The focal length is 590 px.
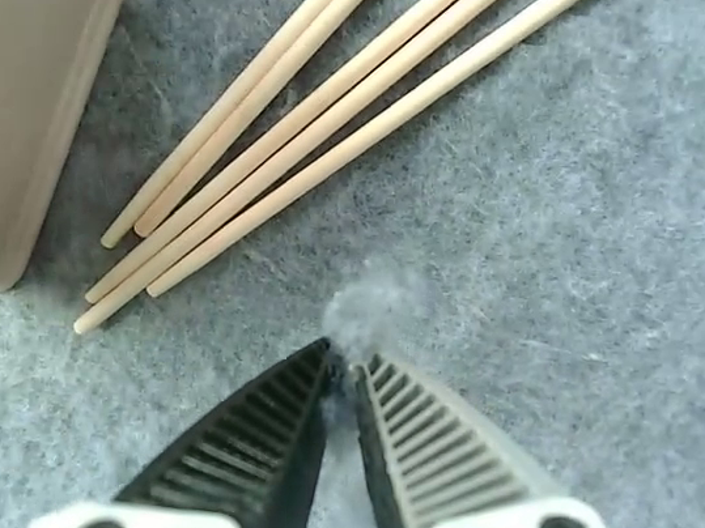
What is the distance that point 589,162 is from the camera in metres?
0.150

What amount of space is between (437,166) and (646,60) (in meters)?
0.056

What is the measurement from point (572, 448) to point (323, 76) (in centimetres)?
12.6

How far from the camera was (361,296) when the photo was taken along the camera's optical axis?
17.3 centimetres

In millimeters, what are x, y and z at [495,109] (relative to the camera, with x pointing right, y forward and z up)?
(37, 152, 40)

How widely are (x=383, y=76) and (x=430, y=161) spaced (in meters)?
0.026

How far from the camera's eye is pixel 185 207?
17.6 centimetres

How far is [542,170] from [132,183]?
4.79 inches

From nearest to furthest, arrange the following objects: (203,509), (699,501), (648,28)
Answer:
(203,509) → (648,28) → (699,501)

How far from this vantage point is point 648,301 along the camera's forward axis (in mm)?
154

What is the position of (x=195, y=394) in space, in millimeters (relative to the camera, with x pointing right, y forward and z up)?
(-52, 197, -43)

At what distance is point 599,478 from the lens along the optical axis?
168mm

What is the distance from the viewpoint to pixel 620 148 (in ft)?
0.483

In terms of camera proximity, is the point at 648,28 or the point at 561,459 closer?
the point at 648,28

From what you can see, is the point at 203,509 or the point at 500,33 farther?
the point at 500,33

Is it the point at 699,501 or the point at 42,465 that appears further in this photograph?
the point at 42,465

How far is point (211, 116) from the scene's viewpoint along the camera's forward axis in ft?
0.550

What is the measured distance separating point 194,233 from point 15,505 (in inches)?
5.54

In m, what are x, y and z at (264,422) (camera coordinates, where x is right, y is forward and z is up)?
(-0.015, 0.104, -0.028)

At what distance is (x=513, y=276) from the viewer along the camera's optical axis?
0.528ft

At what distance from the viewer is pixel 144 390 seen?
0.202 m

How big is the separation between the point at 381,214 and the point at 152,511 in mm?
105

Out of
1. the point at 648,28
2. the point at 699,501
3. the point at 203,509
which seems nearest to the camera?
the point at 203,509
